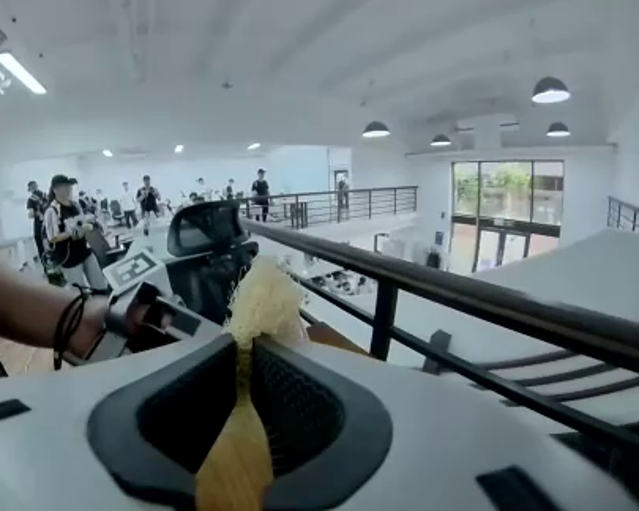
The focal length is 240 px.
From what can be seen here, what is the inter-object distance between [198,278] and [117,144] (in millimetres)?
4179

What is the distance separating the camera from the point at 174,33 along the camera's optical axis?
76.52 inches

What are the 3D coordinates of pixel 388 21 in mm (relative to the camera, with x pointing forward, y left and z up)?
(2647, -1336, 3360)

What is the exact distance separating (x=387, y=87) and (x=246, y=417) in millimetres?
6151

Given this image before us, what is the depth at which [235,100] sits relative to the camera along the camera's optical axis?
3.775m

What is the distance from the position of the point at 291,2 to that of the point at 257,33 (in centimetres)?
76.6

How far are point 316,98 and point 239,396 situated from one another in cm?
577.0

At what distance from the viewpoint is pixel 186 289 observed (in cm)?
78.1

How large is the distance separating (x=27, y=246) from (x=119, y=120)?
9.259ft

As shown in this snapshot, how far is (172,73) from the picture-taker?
2.848 metres

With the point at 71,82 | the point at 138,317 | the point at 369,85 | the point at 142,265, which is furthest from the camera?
the point at 369,85

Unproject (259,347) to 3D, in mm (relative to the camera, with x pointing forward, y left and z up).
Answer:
(101, 24, -41)

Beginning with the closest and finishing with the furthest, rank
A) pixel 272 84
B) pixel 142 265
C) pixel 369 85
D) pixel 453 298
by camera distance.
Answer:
pixel 142 265, pixel 453 298, pixel 272 84, pixel 369 85

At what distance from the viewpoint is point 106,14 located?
106.8cm

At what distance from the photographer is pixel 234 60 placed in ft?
10.055

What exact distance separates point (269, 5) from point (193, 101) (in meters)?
2.262

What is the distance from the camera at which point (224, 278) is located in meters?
0.910

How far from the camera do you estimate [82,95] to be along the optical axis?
2.071m

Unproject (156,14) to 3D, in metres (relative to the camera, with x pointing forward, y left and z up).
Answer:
(1.497, 1.749, 2.940)

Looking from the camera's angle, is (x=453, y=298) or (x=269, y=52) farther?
(x=269, y=52)

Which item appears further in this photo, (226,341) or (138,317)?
(138,317)

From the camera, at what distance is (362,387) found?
72 millimetres

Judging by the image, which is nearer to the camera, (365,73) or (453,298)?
(453,298)
